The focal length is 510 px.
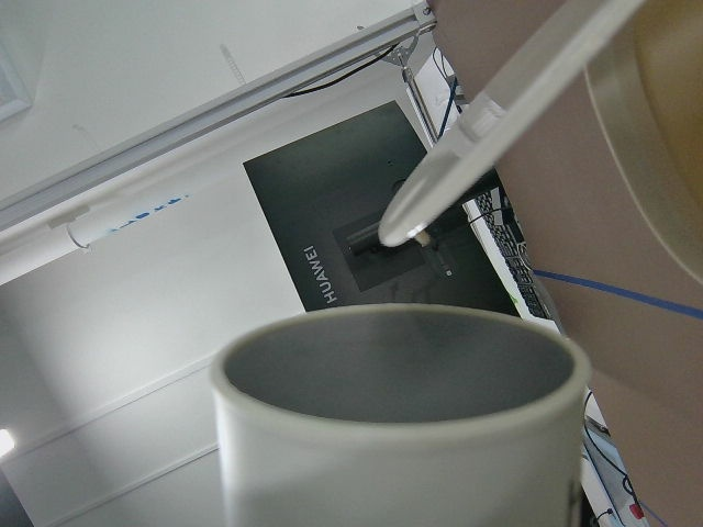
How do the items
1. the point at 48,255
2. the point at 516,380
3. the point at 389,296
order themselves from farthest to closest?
the point at 48,255
the point at 389,296
the point at 516,380

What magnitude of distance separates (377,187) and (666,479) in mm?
602

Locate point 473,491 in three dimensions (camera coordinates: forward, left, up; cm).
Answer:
(8.2, -2.0, -3.7)

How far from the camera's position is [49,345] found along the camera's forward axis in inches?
99.24

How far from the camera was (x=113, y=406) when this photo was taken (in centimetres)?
257.2

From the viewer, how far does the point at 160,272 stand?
2.565 metres

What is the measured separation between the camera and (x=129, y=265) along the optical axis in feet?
8.346

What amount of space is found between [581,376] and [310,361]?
0.073 metres

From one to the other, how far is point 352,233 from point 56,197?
1.451 feet

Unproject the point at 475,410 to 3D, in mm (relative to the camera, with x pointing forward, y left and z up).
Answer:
(138, -33, -40)

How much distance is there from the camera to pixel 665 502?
0.685m

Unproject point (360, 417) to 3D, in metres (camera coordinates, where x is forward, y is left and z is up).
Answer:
(0.145, -0.002, -0.045)

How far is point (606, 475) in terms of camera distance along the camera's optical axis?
1.141 metres

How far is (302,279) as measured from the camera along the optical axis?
33.93 inches

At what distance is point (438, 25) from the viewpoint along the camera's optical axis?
2.180ft

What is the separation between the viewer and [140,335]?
2571 mm

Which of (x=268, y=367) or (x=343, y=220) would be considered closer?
(x=268, y=367)

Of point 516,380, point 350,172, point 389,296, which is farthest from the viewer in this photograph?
point 350,172

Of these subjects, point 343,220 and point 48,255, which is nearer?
point 343,220

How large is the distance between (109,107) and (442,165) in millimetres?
768

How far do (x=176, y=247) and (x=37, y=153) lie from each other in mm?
1846

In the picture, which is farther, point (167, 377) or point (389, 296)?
point (167, 377)
